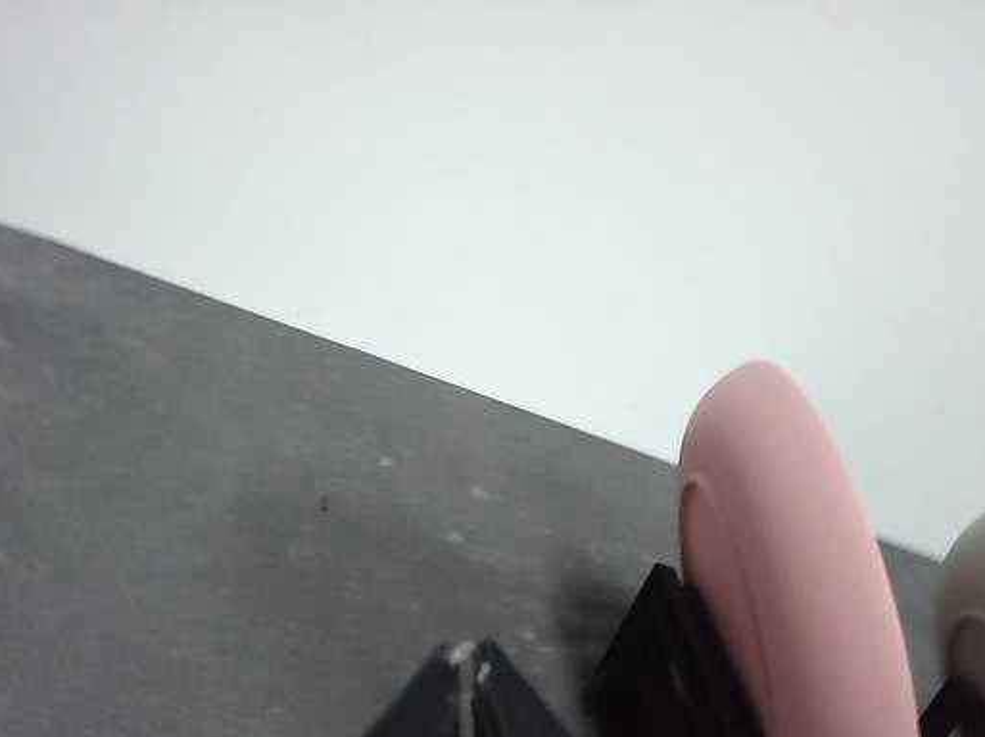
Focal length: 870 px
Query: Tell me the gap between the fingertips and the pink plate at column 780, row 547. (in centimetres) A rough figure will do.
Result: Approx. 17 cm.
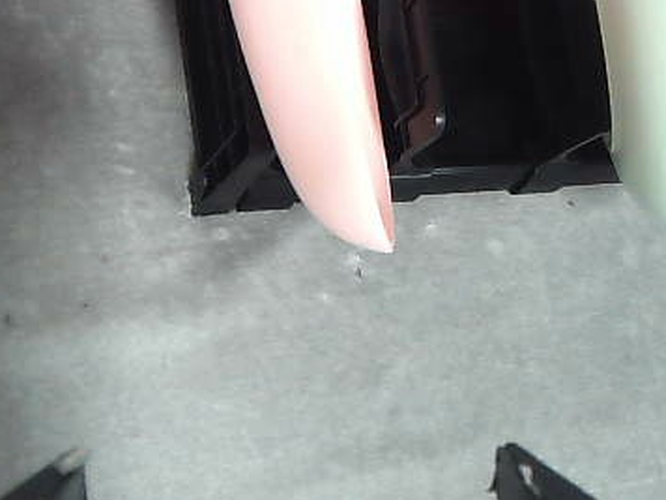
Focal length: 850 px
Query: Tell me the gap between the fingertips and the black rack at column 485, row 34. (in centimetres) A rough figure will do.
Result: Approx. 33 cm.
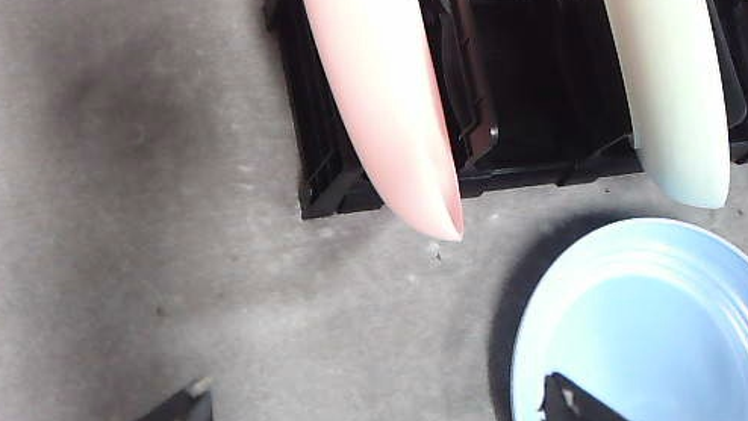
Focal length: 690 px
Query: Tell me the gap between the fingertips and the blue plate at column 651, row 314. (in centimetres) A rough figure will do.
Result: Approx. 32 cm.
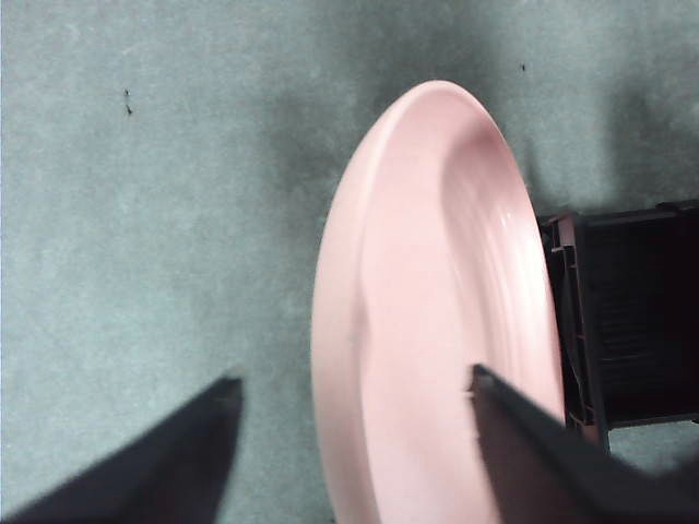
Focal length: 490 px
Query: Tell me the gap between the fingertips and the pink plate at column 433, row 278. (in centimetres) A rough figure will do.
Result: Approx. 10 cm.
